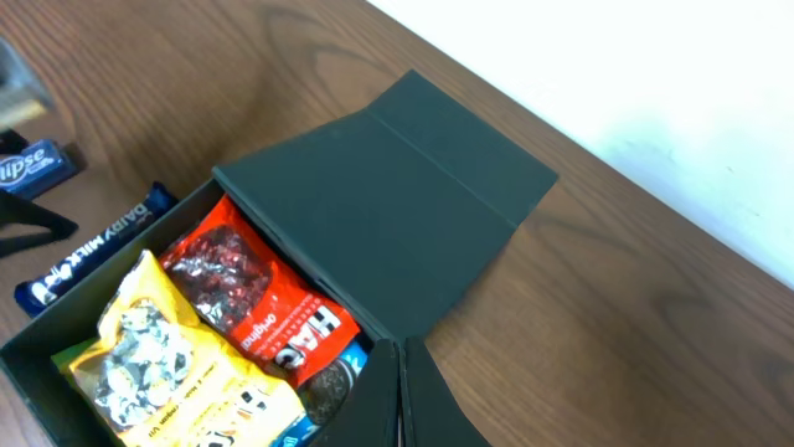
To get to the blue packet at (37, 292) in this view, which way must the box at (390, 199) slide, left or right?
Answer: Left
Which direction, right or left, would a robot push the blue packet at (37, 292) to get it to the red packet at (285, 324)?
Answer: Right
With an aperture of 4 cm, is the gripper wide enough for the red packet at (285, 324)?
Answer: No
Image-space vertical direction needed to move the box at (390, 199) onto the blue packet at (37, 292): up or down?
Answer: Down
